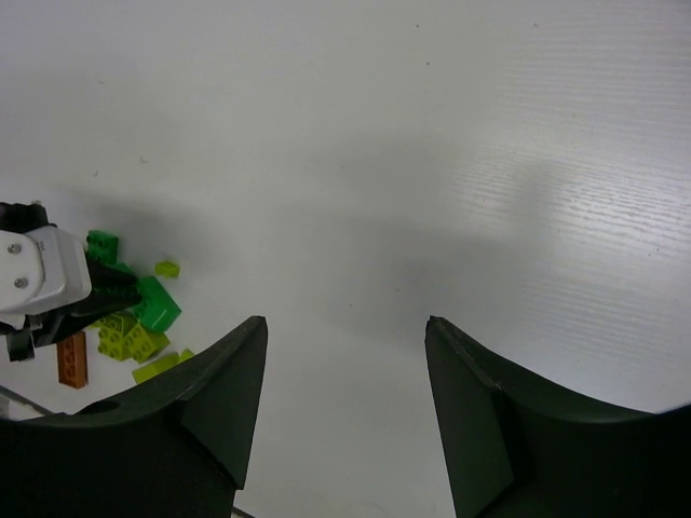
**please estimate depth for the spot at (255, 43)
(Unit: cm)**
33.8 cm

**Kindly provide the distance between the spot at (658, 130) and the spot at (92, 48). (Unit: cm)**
47.6 cm

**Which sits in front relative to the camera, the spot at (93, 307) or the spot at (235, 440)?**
The spot at (235, 440)

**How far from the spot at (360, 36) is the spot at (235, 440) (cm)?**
29.1 cm

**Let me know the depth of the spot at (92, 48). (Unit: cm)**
40.4 cm

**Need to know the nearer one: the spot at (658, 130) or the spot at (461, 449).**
The spot at (461, 449)

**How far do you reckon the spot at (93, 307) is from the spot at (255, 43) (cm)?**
24.4 cm

